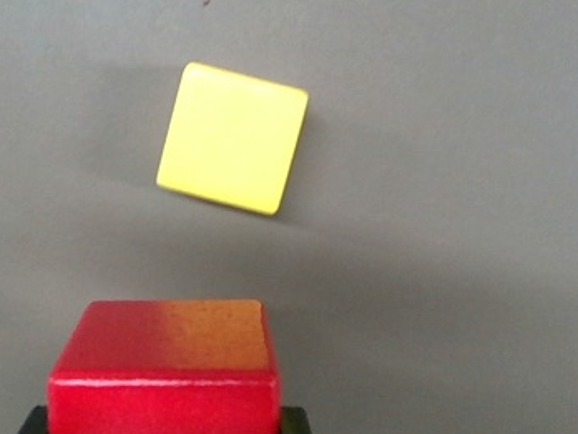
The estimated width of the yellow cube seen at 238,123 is 5.0 centimetres.
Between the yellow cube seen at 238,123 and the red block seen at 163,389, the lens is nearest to the red block.
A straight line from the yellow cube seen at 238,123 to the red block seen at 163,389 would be 14.0 centimetres long.
